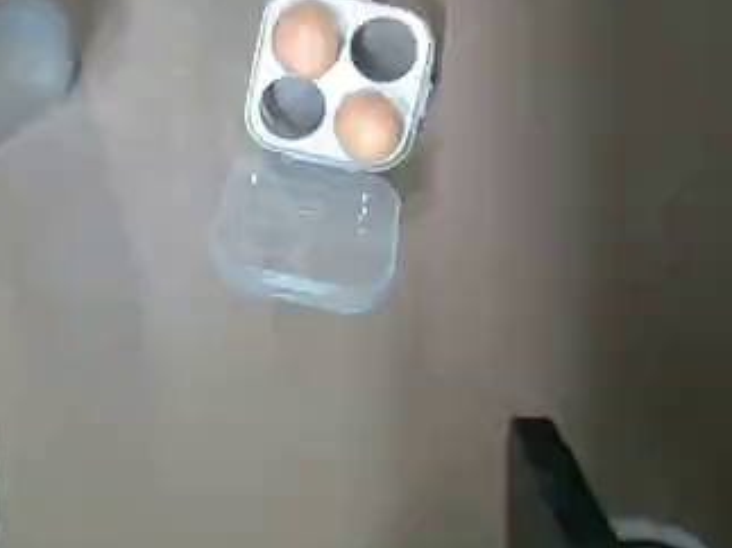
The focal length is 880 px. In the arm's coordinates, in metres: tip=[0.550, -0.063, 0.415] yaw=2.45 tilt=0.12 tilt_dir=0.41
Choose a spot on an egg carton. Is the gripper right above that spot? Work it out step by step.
Egg carton: pixel (343, 75)
Going straight down, the gripper lands at: (333, 83)
Offset right in the picture: about 0.005 m
Offset up in the picture: about 0.004 m
Picture right, in the arm's axes = (cos(yaw), sin(yaw)) = (cos(2.45), sin(2.45)) = (-0.770, 0.638)
Picture up, in the arm's axes = (-sin(yaw), cos(yaw)) = (-0.638, -0.770)
Move = offset right * picture right + offset up * picture up = 0.005 * (-0.770, 0.638) + 0.004 * (-0.638, -0.770) = (-0.006, 0.000) m
Target = tip + move = (0.550, -0.063) + (-0.006, 0.000) = (0.544, -0.063) m
Distance to move = sqrt((-0.006)^2 + 0.000^2) = 0.006 m
Lined up (within 0.02 m)? 0.006 < 0.02, so yes
